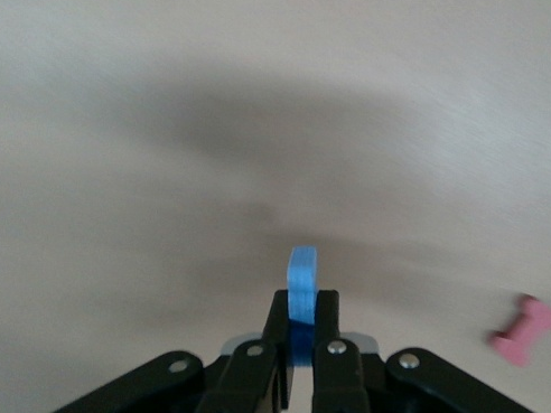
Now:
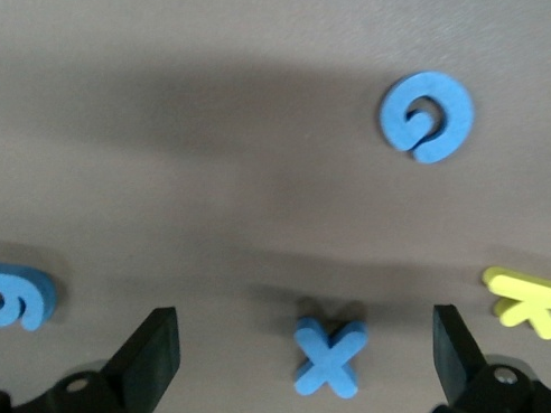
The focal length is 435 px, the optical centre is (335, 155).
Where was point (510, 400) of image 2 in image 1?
on the gripper
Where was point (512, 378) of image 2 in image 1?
on the gripper
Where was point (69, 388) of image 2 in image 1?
on the gripper
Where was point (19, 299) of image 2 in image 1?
out of view
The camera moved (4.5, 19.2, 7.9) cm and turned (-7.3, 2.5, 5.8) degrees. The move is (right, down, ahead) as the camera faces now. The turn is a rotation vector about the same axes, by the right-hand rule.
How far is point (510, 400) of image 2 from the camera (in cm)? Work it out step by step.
In image 1: it moves with the camera, so can't triangulate
Depth by eye ≈ 9.6 cm
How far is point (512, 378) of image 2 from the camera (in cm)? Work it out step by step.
In image 1: it moves with the camera, so can't triangulate
Depth by eye ≈ 10.2 cm
